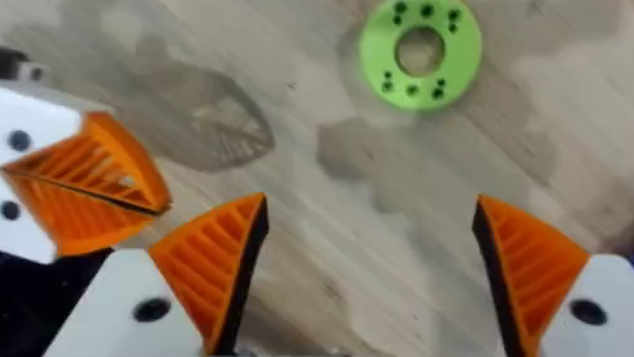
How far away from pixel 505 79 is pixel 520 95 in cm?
1.8

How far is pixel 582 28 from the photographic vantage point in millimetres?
323

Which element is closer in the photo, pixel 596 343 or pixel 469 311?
pixel 596 343

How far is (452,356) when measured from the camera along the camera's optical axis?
1.438 ft

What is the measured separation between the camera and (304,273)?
0.437m

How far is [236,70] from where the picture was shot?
38.5 centimetres

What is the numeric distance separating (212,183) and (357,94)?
0.503ft

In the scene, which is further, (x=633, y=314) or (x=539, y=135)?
(x=539, y=135)

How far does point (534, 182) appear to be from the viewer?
36.7cm

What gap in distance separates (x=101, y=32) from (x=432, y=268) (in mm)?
345

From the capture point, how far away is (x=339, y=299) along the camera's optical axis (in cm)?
43.9

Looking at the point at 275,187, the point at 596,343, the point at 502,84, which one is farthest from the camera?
the point at 275,187

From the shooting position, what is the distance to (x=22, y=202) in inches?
9.56

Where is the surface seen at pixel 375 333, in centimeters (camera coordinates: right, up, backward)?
(5.7, -15.0, -44.5)

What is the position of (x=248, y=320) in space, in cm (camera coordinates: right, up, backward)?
(-6.7, -14.1, -46.7)

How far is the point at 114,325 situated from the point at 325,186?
289mm

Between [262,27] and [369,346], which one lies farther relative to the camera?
[369,346]

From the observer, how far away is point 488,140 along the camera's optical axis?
1.191ft

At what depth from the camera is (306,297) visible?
446 mm

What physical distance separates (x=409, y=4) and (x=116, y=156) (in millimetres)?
216

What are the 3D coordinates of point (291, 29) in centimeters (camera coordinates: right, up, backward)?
(-1.9, 11.6, -36.5)

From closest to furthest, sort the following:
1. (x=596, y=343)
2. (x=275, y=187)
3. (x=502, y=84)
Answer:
(x=596, y=343) → (x=502, y=84) → (x=275, y=187)

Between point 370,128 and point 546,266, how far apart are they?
251mm
